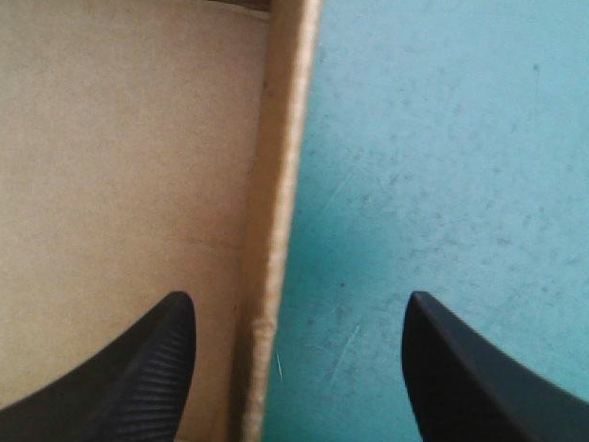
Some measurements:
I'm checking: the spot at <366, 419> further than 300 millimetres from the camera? nope
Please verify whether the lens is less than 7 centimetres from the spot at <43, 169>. nope
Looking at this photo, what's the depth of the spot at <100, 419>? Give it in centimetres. 6.9 centimetres
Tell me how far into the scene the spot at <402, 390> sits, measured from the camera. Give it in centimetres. 19.6 centimetres
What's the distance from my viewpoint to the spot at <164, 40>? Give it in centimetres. 17.9 centimetres
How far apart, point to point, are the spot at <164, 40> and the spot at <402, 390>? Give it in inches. 6.7 inches
